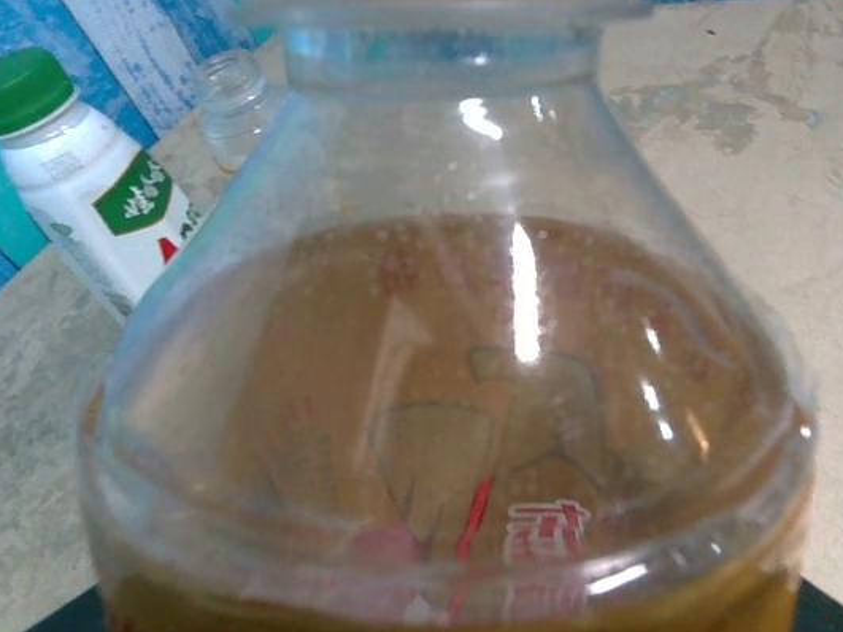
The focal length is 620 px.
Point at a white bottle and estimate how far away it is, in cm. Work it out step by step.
Location: (97, 202)
Endpoints: (28, 210), (124, 133)
Size in pixels = √((124 − 28)² + (210 − 133)²) = 123 px
Real size ≈ 5.2 cm
Distance = focal length × real size / size in pixels = 620 × 5.2 / 123 = 26.2 cm
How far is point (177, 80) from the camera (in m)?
0.67
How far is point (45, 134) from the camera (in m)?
0.25
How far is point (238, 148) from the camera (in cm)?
34.1
